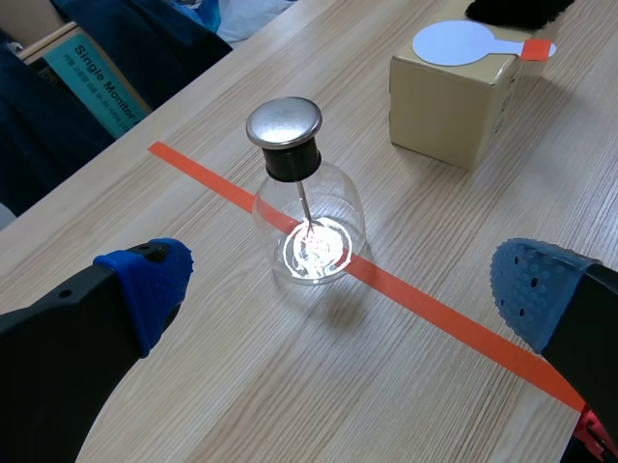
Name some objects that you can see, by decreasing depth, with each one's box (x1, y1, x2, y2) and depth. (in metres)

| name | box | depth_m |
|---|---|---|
| dark blue cloth | [52, 0, 232, 109] | 0.583 |
| beige cardboard box | [19, 22, 151, 139] | 0.517 |
| dark blue cloth | [0, 44, 113, 215] | 0.511 |
| beige cardboard box | [390, 0, 560, 169] | 0.347 |
| white paper paddle | [412, 20, 556, 66] | 0.334 |
| orange tape strip | [520, 40, 552, 62] | 0.323 |
| clear glass bottle | [246, 97, 366, 285] | 0.286 |
| orange tape strip | [149, 142, 584, 411] | 0.276 |

